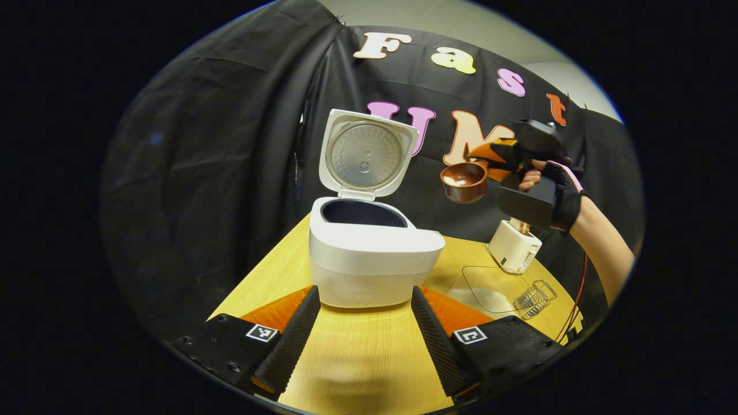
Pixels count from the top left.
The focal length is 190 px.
Hey, which is nearer the camera, the rice tray at pixel 490,286 or the spot at pixel 316,336? Tell me briefly. -> The spot at pixel 316,336, by the look of it.
Distance of the open rice cooker at pixel 371,254 from the lens? A rough figure will do. Tell me briefly. -> Close to 22 centimeters.
Depth comparison between the spot at pixel 240,231 and the spot at pixel 501,294: which is farther? Tell me briefly. -> the spot at pixel 240,231
How far does the rice tray at pixel 490,286 sit from the open rice cooker at pixel 371,254? A rough figure will do. Answer in a sentence. -> It's about 44 centimeters.
Does the spot at pixel 354,194 lie beyond 60 centimeters of the camera? -> No
please estimate depth for the spot at pixel 241,113
A rough figure will do. Tell me briefly. -> Depth: 38 centimeters.
Along the viewing direction, how far away is the spot at pixel 400,180? A rough figure will do. Tell me briefly. -> About 47 centimeters.
